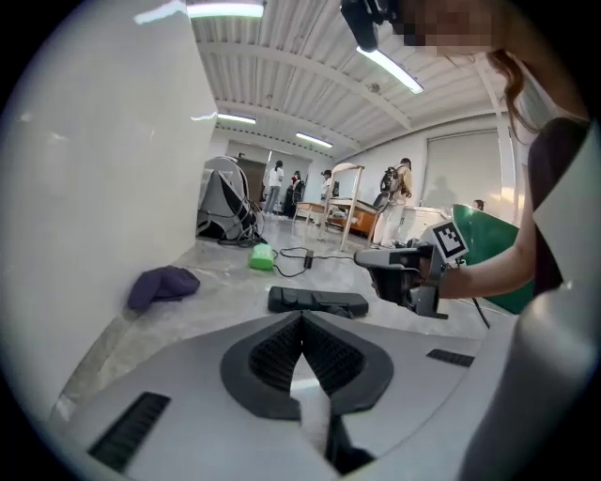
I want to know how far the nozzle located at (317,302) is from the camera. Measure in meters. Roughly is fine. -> 0.30
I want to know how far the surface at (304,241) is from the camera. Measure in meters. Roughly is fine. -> 1.12
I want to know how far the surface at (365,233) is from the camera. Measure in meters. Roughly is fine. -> 3.15
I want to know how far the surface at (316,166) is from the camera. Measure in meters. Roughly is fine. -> 5.09
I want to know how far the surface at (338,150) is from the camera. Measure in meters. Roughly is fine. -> 4.54
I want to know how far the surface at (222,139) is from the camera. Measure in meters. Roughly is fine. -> 4.06
